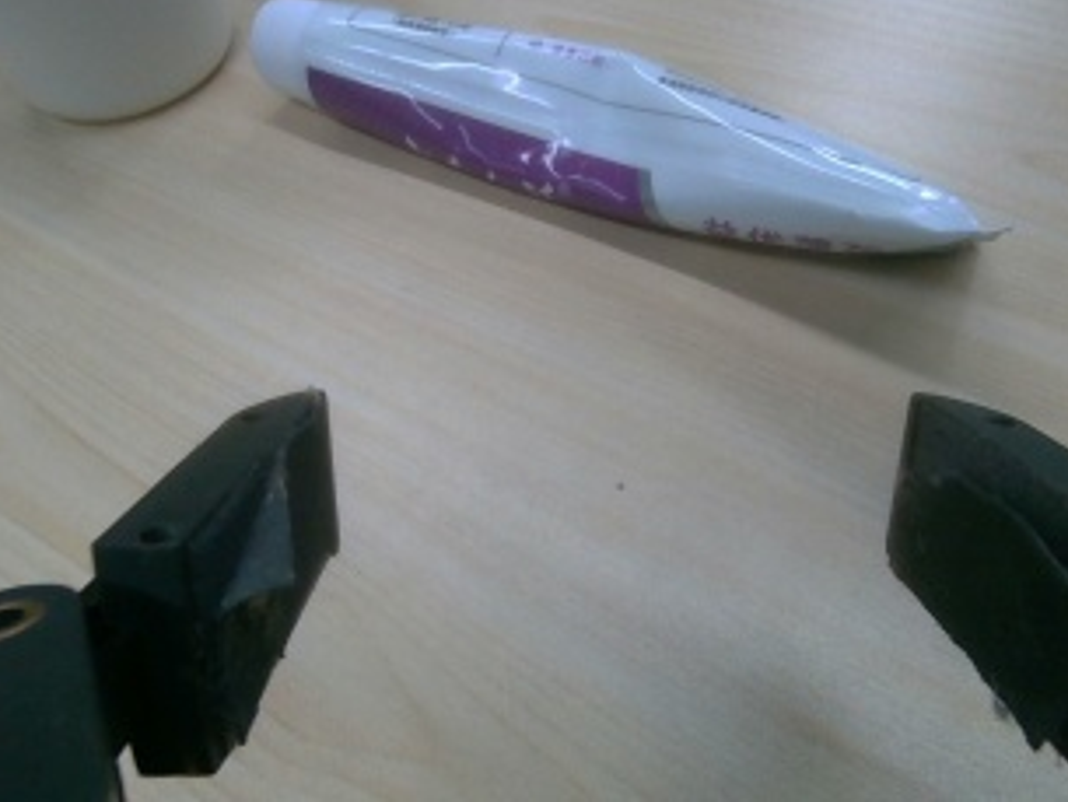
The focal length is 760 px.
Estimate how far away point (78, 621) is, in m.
0.060
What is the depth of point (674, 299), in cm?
17.9
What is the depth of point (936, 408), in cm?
8.9
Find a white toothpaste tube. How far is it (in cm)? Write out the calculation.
Location: (555, 117)
Endpoints: (601, 210), (641, 62)
Size in the image = sqrt((641 - 601)^2 + (210 - 62)^2) = 153 px
Physical size ≈ 3.6 cm
Distance from the camera = focal length * physical size / size in the image = 760 * 3.6 / 153 = 17.9 cm
